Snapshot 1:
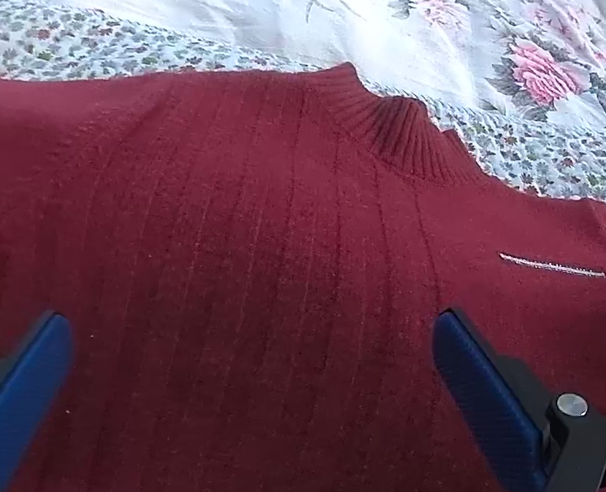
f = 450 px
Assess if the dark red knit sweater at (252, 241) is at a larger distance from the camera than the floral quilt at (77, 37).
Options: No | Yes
No

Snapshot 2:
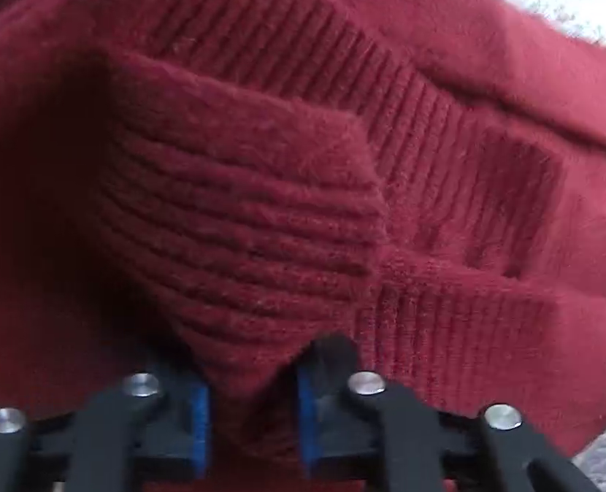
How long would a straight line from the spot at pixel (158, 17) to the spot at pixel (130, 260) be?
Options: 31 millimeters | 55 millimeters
55 millimeters

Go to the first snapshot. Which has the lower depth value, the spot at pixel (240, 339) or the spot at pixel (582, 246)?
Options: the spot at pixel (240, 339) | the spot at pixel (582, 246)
the spot at pixel (240, 339)

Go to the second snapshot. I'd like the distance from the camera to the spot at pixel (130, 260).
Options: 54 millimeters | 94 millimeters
94 millimeters

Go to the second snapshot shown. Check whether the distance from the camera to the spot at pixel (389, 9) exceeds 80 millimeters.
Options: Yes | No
Yes

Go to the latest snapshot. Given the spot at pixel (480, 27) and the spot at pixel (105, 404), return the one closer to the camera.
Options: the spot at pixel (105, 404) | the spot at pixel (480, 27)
the spot at pixel (105, 404)

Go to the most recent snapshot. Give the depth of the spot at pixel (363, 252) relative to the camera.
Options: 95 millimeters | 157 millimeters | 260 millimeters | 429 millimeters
95 millimeters

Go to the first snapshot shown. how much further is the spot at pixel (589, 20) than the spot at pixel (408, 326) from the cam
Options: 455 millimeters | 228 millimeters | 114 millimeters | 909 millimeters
455 millimeters

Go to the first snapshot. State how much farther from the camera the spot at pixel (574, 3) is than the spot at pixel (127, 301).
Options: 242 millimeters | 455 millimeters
455 millimeters

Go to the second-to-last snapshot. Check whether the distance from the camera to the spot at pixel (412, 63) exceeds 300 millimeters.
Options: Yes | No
Yes

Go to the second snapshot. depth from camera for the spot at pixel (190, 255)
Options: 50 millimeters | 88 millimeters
88 millimeters

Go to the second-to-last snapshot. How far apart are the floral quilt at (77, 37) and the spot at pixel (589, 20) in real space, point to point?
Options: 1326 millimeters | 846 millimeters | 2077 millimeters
846 millimeters

